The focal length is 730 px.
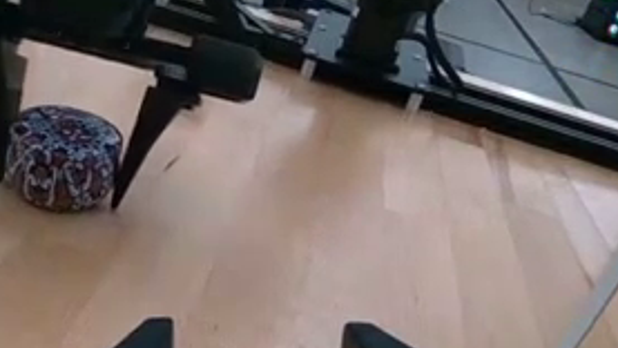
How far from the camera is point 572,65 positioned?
378.9 cm

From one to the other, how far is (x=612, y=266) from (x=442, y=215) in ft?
0.569

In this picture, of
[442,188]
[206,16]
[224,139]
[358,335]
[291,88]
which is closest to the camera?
[358,335]

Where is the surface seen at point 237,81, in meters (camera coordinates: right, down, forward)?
(-0.038, -0.047, 0.379)

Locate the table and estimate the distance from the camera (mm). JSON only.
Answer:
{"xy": [246, 257], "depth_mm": 398}

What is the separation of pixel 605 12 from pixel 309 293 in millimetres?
4475

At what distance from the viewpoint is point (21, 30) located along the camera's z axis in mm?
362

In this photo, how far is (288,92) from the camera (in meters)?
0.665

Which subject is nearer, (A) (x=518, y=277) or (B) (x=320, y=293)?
(B) (x=320, y=293)

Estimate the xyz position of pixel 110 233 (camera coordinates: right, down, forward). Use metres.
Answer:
(-0.105, 0.031, 0.375)

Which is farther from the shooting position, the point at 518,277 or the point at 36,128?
the point at 518,277

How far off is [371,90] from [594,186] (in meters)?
0.215

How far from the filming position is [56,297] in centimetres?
31.4

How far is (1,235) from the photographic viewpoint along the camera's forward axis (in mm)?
341

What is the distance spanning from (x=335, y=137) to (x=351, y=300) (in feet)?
0.744

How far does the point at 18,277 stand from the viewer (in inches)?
12.52

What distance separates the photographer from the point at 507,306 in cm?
44.1

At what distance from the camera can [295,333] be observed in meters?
0.351
